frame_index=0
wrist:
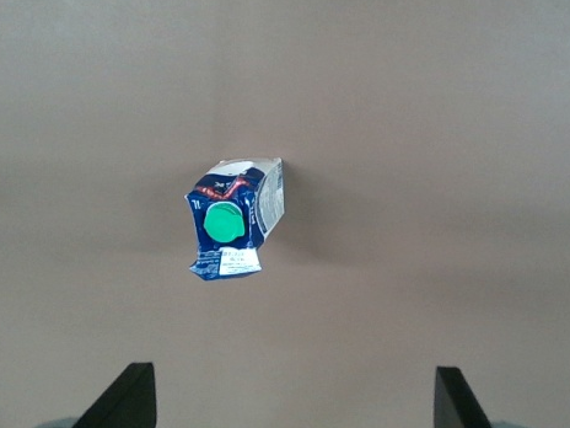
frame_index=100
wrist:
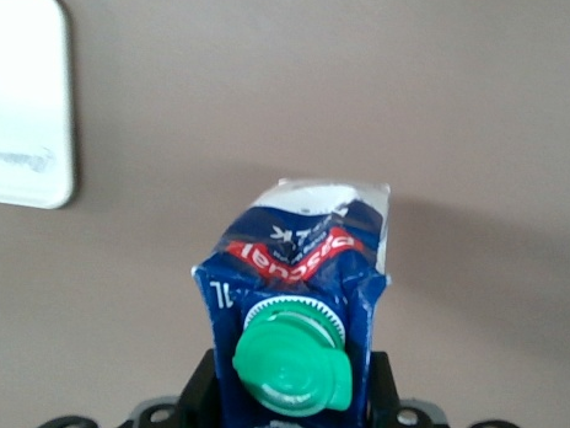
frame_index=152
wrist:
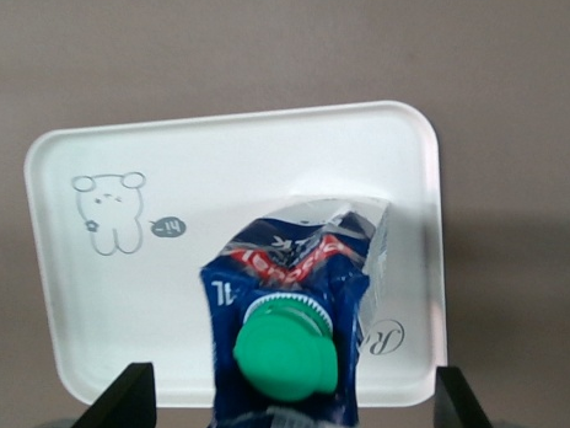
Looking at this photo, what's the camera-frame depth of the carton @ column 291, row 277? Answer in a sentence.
The distance from the camera to the carton @ column 291, row 277 comes out to 6.4 in.
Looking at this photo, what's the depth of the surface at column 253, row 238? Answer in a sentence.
The estimated depth of the surface at column 253, row 238 from the camera is 7.5 in.
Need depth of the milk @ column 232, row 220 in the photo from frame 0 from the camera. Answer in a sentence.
The range from the camera to the milk @ column 232, row 220 in the photo from frame 0 is 15.7 in.
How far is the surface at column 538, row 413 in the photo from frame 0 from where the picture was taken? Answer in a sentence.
The estimated depth of the surface at column 538, row 413 in the photo from frame 0 from the camera is 25.2 in.
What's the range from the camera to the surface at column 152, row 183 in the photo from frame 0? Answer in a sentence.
The camera sees the surface at column 152, row 183 in the photo from frame 0 at a depth of 23.7 in.
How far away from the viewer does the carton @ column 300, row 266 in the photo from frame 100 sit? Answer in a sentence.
The range from the camera to the carton @ column 300, row 266 in the photo from frame 100 is 5.6 in.
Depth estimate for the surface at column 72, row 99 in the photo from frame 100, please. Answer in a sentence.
The surface at column 72, row 99 in the photo from frame 100 is at a depth of 19.8 in.
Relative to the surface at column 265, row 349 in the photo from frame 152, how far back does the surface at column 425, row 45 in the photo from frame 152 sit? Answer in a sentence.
The camera's distance to the surface at column 425, row 45 in the photo from frame 152 is greater than its distance to the surface at column 265, row 349 in the photo from frame 152 by 6.4 in.
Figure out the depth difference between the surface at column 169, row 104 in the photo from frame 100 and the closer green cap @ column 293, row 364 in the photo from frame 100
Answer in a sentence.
With the green cap @ column 293, row 364 in the photo from frame 100 set to zero depth, the surface at column 169, row 104 in the photo from frame 100 sits at 13.7 in.
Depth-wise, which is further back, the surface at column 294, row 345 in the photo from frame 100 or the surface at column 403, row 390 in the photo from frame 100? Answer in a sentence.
Out of the surface at column 294, row 345 in the photo from frame 100 and the surface at column 403, row 390 in the photo from frame 100, the one further from the camera is the surface at column 403, row 390 in the photo from frame 100.
